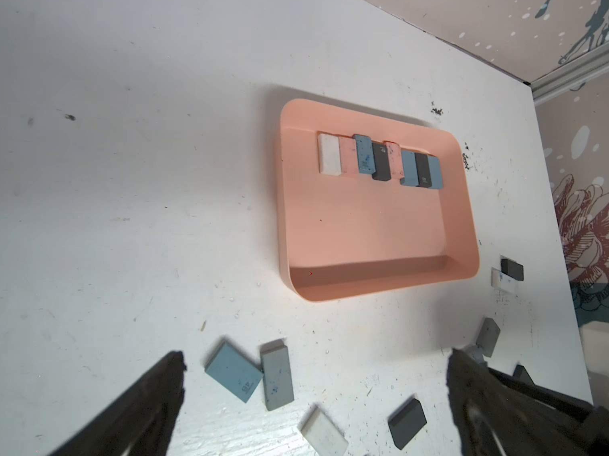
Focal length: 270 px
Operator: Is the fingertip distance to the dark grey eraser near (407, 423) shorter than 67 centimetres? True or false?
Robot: True
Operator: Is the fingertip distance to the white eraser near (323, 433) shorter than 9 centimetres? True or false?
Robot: False
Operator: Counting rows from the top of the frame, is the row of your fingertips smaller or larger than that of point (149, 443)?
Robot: Smaller
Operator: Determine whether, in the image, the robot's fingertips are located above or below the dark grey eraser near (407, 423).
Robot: Above
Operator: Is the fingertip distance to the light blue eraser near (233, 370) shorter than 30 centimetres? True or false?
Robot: True
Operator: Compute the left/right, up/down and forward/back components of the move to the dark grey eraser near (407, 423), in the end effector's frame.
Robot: Right: 10.2 centimetres / down: 23.8 centimetres / forward: 10.2 centimetres
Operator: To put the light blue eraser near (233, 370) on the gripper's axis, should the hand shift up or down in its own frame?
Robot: Down
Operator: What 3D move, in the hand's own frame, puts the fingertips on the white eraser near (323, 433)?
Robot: Right: 0.9 centimetres / down: 19.8 centimetres / forward: 7.4 centimetres
